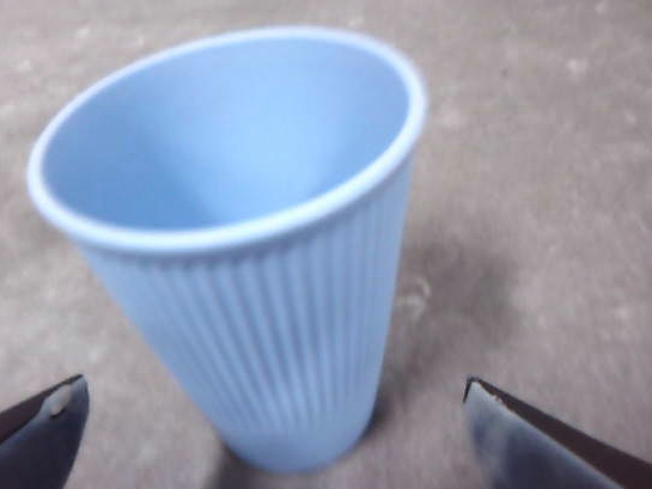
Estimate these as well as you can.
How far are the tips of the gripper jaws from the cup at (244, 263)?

2.1 inches.

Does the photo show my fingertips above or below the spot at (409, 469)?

Above.

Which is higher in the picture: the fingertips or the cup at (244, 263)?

The cup at (244, 263).

